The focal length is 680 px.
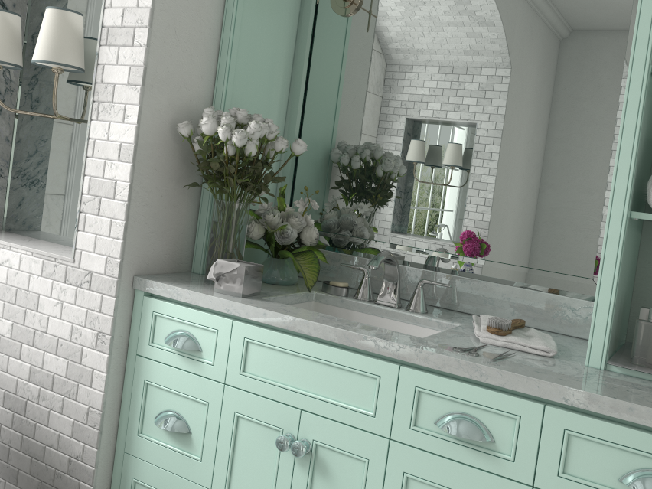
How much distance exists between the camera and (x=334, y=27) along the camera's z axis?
2840 mm

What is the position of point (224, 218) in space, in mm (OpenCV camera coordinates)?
(-360, -93, 2423)

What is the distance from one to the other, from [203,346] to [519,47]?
154cm

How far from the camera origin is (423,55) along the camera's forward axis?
2.63 meters

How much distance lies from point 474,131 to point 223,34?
3.40 feet

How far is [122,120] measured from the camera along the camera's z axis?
237 cm

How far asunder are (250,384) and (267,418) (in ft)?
0.39

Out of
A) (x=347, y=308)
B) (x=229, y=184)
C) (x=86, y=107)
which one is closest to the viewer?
(x=229, y=184)

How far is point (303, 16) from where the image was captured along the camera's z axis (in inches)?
114

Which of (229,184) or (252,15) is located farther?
(252,15)

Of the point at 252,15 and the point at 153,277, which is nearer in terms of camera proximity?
the point at 153,277

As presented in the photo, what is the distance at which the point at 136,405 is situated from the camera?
2441 millimetres

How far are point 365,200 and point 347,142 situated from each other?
261mm

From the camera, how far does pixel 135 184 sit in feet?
7.78

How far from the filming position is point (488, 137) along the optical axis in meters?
2.50

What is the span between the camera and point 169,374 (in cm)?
236

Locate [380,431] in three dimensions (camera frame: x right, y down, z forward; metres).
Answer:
(0.16, 0.53, 1.95)

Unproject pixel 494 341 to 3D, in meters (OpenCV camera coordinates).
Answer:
(0.51, 0.29, 2.04)

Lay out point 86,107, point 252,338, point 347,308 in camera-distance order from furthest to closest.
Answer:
point 86,107 → point 347,308 → point 252,338

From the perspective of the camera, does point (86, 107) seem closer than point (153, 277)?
No

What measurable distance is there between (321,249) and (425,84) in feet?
2.64

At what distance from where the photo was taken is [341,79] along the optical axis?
2.82m

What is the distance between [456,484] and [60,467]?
1.49m
